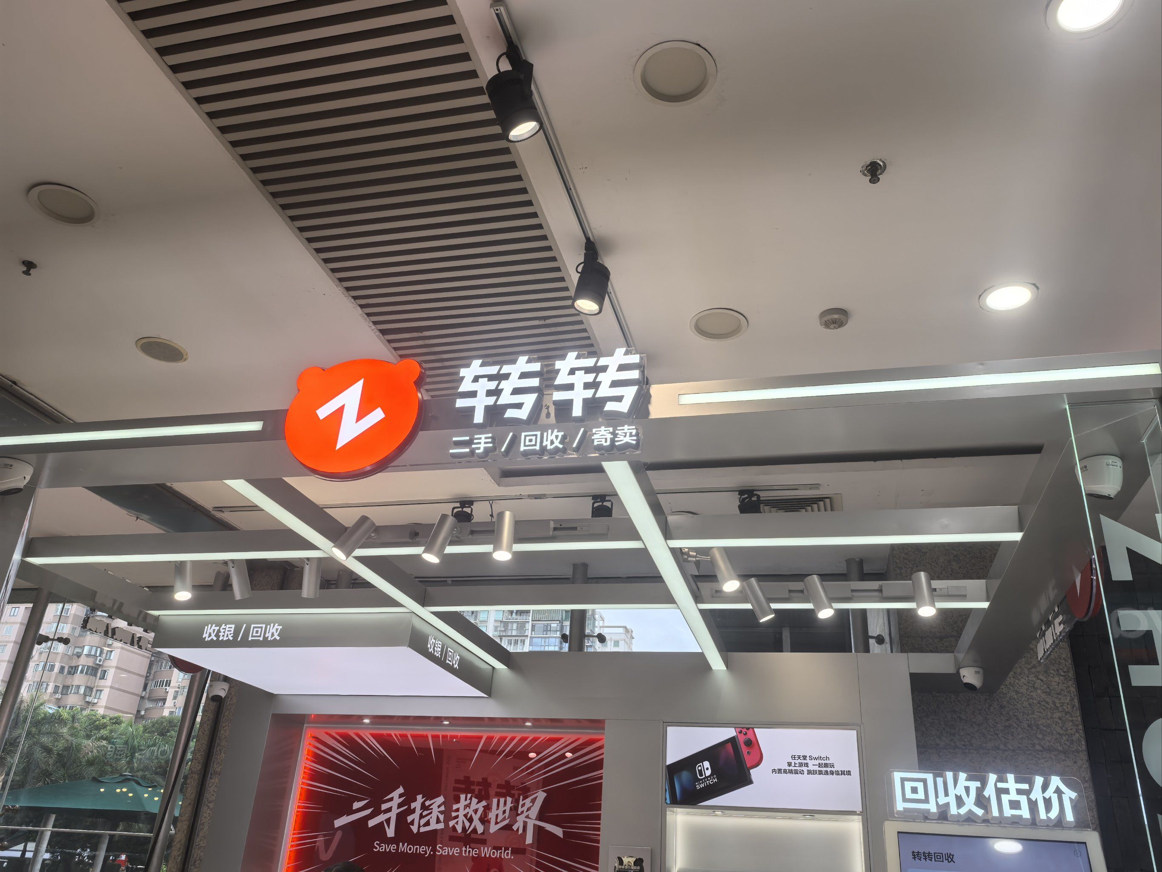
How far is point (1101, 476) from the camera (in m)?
2.285
